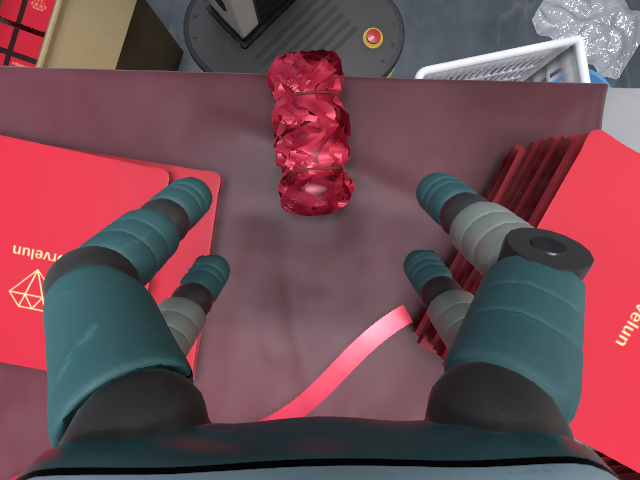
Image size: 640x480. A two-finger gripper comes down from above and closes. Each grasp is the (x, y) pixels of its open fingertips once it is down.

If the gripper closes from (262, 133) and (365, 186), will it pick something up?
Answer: Yes

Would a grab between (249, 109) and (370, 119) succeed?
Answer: Yes

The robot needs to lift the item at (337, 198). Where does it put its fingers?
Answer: [[260, 145], [365, 136]]

